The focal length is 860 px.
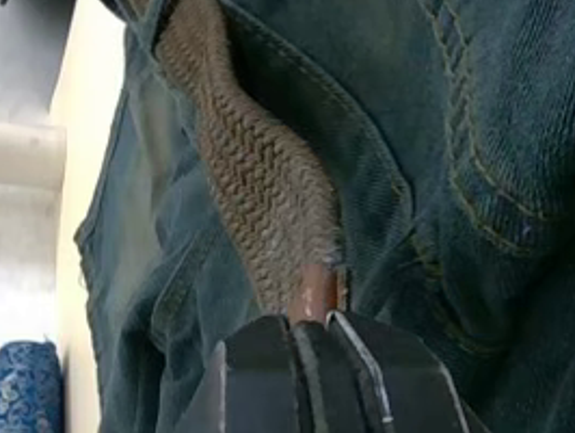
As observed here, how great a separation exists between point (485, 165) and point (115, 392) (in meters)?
0.339

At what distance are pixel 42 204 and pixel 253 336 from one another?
0.823 metres

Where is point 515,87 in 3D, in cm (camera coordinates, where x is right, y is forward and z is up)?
(3.4, 13.3, 1.9)

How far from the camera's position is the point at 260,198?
0.582 feet

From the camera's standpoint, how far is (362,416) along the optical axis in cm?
7.2

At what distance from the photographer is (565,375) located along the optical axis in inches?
5.55

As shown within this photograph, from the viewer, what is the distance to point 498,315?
14.8 cm

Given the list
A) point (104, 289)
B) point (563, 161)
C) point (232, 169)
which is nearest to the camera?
point (563, 161)

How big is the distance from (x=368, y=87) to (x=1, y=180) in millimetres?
677

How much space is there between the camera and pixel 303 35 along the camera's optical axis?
0.238 m

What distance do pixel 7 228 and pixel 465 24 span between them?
0.740 meters

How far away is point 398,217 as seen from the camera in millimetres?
196

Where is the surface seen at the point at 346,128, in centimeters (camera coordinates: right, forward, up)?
(1.5, 22.4, 2.2)

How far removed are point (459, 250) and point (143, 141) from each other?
0.360 metres

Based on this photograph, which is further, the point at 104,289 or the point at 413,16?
the point at 104,289

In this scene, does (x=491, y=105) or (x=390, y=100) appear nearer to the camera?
(x=491, y=105)

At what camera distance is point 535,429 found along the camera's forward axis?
0.485 feet

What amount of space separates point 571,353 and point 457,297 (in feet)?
0.071

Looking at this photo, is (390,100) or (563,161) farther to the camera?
(390,100)

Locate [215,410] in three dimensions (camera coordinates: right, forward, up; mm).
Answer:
(-6, 69, -16)

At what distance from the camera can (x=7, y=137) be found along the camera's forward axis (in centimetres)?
81.7

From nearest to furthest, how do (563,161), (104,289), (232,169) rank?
(563,161)
(232,169)
(104,289)

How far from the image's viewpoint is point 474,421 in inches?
2.90
